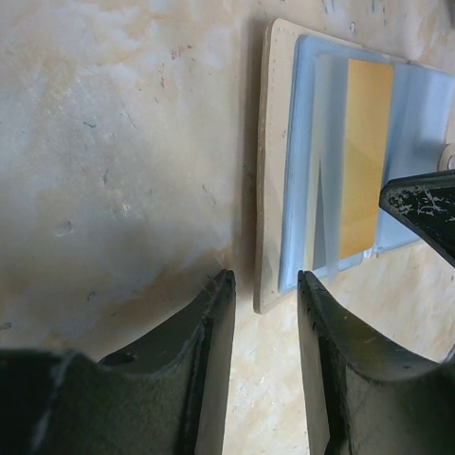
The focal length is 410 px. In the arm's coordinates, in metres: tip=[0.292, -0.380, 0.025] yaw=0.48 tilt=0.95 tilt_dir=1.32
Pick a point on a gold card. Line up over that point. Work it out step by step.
Gold card: at (365, 152)
Going straight down, the gripper lands at: (241, 272)
Error right in the image ≈ 0.067 m
Error up in the image ≈ 0.044 m
Image right, in the arm's axes = (cos(yaw), sin(yaw)) = (cos(0.48), sin(0.48)) = (0.887, 0.462)
Image up, in the arm's axes = (-sin(yaw), cos(yaw)) = (-0.462, 0.887)
Move = error right × image right + error up × image up = 0.067 × (0.887, 0.462) + 0.044 × (-0.462, 0.887) = (0.039, 0.070) m
New position = tip + move = (0.292, -0.380) + (0.039, 0.070) = (0.331, -0.310) m
Length of the move = √(0.039² + 0.070²) = 0.080 m
Lined up to begin with (within 0.02 m)? 0.080 ≥ 0.02, so no
